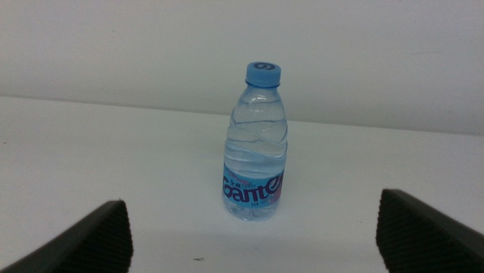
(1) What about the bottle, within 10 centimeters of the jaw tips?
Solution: no
